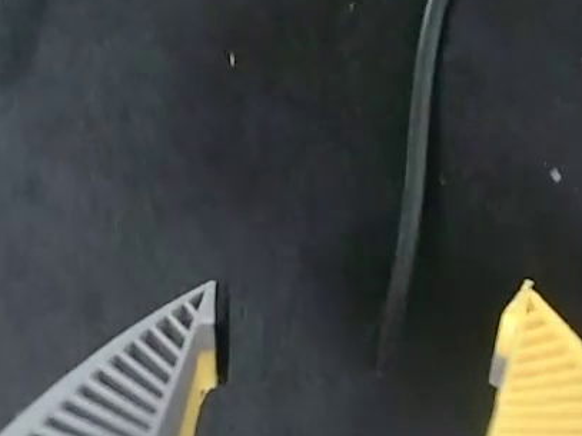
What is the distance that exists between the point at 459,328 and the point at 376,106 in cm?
5.4

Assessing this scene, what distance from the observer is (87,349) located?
15.5 cm

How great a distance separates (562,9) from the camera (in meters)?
0.145

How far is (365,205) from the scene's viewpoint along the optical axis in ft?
0.494

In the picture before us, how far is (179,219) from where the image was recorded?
0.152 meters

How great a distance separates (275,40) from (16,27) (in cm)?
6.0

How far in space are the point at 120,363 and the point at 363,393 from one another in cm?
7.1

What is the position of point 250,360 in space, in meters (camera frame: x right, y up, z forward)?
(-0.010, -0.034, 0.155)

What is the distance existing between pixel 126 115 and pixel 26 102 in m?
0.024

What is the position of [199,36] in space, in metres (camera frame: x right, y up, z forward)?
(-0.021, 0.042, 0.147)

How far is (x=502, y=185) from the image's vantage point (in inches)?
5.88

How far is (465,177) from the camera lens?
0.149 meters

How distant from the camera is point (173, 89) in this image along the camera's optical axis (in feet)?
0.487

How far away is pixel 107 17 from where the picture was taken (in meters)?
0.147
